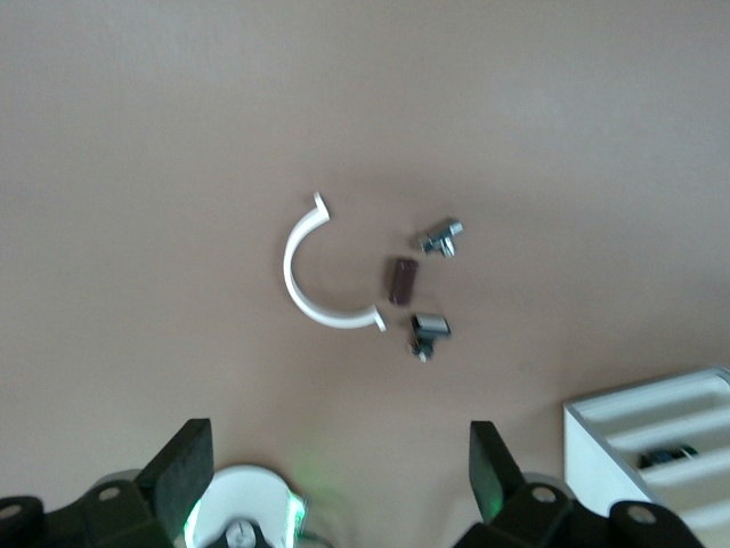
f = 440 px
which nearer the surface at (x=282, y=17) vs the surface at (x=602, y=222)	the surface at (x=282, y=17)
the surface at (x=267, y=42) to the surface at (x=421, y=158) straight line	21.7 cm
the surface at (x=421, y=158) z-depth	54.6 cm
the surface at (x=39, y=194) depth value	50.3 cm
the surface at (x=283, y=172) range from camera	53.1 cm
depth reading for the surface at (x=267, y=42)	47.7 cm
